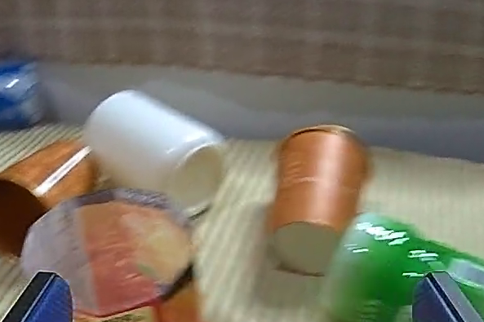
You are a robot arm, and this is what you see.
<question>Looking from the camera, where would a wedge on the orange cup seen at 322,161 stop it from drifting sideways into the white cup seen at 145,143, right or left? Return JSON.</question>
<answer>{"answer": "left"}</answer>
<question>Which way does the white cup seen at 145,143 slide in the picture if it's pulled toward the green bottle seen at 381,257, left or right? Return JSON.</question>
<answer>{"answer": "right"}</answer>
